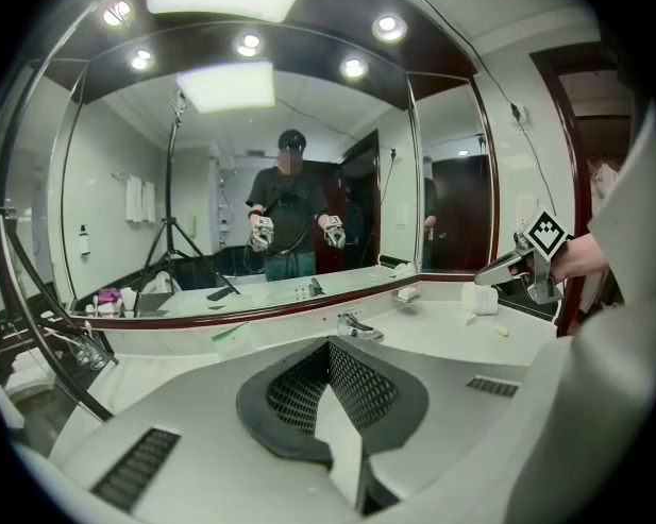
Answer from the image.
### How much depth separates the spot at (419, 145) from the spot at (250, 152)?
It's 33 inches deeper.

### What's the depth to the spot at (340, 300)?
I'd estimate 20 inches.

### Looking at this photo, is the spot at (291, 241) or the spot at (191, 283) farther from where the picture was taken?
The spot at (191, 283) is the more distant one.

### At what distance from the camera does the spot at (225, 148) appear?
Somewhere near 55 inches.

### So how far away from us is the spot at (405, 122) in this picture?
Estimated at 32 inches.

